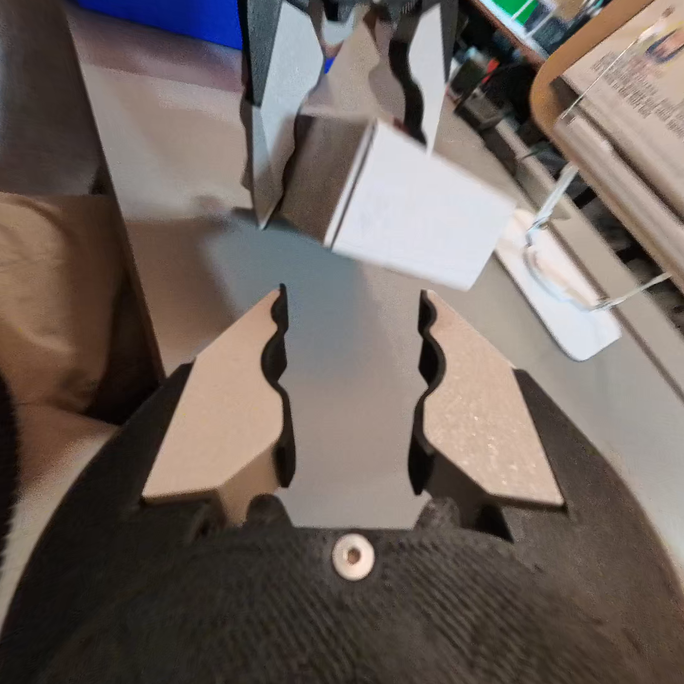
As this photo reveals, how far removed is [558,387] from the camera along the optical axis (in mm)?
337

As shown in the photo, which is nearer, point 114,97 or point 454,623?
point 454,623

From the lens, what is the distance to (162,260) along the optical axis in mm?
214

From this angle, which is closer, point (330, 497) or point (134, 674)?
point (134, 674)

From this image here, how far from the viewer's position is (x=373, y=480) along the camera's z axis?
21.0cm

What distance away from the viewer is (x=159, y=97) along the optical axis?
278 millimetres

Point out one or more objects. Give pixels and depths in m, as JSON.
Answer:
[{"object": "grey table", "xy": [344, 420], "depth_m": 0.220}]

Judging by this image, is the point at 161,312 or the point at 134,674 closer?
the point at 134,674

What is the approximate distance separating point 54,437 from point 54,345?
0.066 metres

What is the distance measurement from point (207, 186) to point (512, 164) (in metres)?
0.568

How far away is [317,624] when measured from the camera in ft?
0.152

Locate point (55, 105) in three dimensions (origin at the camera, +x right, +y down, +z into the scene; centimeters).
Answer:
(-57.4, -48.1, 68.6)

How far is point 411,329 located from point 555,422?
0.692ft

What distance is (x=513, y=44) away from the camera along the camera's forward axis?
60.27 inches

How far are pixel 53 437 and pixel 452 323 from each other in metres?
0.247

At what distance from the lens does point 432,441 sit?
0.072 metres

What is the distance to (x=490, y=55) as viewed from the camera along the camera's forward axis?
1818 millimetres

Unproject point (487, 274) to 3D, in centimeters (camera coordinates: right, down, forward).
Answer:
(16.8, -7.9, 37.8)
